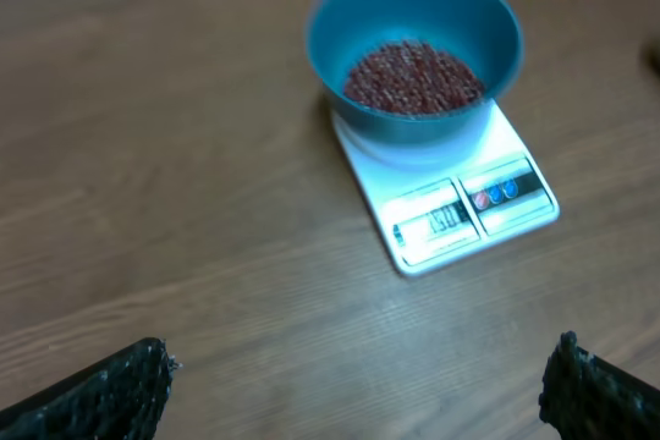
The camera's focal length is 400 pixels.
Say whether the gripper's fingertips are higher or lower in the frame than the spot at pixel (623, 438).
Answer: higher
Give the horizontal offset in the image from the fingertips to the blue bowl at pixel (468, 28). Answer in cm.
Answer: right: 9.6 cm
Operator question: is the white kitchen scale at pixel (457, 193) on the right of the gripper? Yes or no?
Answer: yes
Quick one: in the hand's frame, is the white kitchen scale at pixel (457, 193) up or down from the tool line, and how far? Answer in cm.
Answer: down: 5.7 cm
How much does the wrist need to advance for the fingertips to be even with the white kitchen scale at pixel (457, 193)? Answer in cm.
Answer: about 24.7 cm
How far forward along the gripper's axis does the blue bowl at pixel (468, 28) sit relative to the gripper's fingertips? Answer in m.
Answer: about 0.327 m
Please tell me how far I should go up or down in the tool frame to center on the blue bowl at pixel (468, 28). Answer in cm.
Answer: up: 7.1 cm
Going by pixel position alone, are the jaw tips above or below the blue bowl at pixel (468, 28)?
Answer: below
